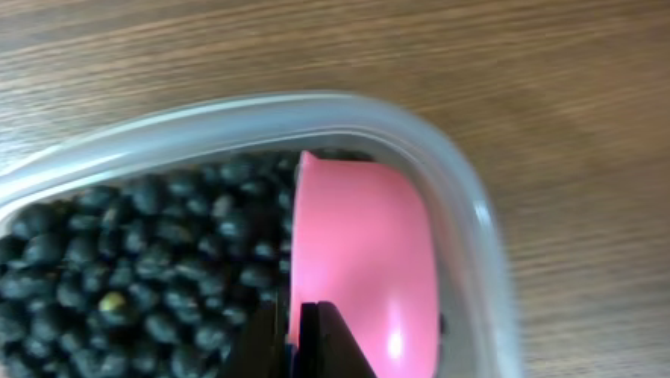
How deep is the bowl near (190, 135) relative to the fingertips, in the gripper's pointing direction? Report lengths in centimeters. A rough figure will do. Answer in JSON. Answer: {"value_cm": 11}
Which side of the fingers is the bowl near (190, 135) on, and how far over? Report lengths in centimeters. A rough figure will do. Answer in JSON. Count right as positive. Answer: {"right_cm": -4}
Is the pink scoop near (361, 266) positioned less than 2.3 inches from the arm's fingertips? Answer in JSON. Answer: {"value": true}
